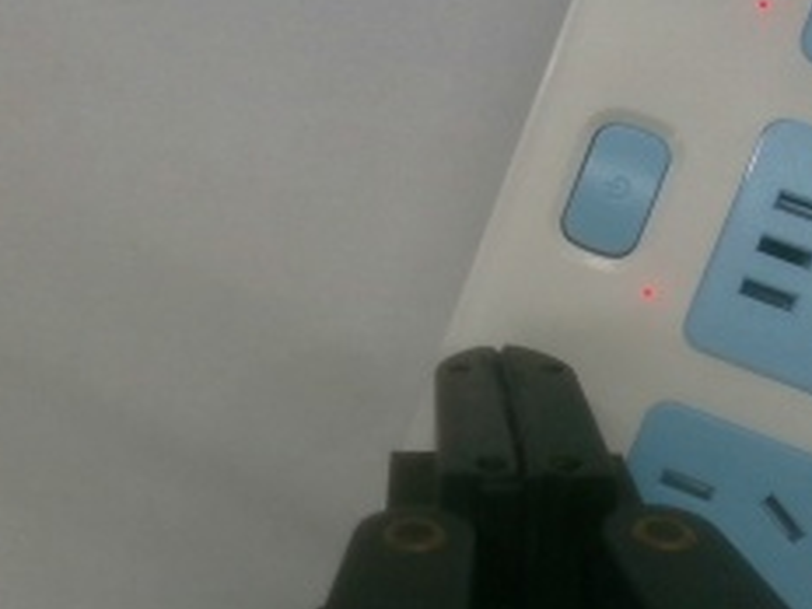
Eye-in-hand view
Grasp planning: width of the blue switch near (628, 155)? (in cm) No need to be exact.
1 cm
Estimate the actual length of the blue switch near (628, 155).
[1] 2 cm
[2] 3 cm
1
What distance separates the blue switch near (628, 155) from the camera?
[1] 15 cm
[2] 11 cm
2
